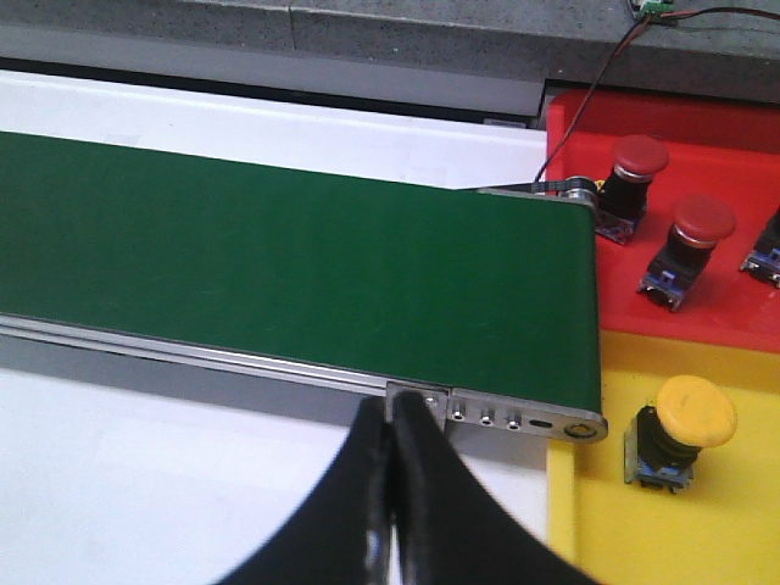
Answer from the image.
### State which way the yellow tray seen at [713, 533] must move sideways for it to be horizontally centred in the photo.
left

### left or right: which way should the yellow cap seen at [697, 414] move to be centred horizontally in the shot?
left

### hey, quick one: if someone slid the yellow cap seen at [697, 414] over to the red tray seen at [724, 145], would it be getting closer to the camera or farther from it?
farther

